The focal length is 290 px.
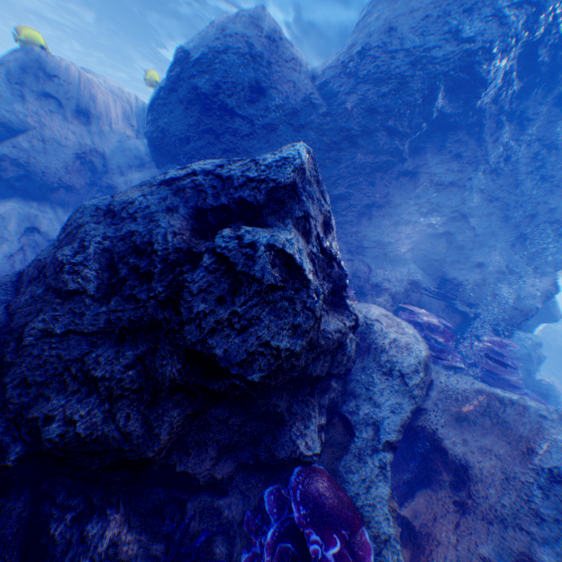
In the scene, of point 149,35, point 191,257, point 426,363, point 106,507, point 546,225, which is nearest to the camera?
point 191,257

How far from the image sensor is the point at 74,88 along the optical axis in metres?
7.81

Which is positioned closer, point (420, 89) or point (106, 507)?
point (106, 507)

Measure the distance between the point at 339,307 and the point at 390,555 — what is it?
2371 millimetres

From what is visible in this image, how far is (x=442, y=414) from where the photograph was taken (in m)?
5.00

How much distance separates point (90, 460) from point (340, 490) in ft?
7.63

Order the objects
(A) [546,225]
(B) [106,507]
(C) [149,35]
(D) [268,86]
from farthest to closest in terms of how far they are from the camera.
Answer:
(C) [149,35]
(A) [546,225]
(D) [268,86]
(B) [106,507]

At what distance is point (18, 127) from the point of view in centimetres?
702

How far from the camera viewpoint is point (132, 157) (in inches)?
351

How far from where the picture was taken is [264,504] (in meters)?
3.25

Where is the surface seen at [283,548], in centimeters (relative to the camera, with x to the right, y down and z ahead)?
(2, 234, 251)

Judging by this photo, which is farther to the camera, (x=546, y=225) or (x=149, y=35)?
(x=149, y=35)

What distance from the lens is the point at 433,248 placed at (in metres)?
7.88

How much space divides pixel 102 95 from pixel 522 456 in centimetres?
1254

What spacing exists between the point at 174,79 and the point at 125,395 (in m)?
7.19

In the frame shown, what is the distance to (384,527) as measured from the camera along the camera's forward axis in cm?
288

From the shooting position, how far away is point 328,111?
22.2 feet

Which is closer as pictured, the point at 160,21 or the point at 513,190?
the point at 513,190

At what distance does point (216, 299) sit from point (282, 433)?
1.85m

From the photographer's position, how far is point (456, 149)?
7495mm

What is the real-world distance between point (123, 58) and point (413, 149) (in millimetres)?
29706

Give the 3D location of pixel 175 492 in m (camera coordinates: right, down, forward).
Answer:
(-1.07, 2.13, 2.90)

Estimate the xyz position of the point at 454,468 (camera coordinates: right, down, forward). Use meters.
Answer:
(2.70, 2.92, 4.46)
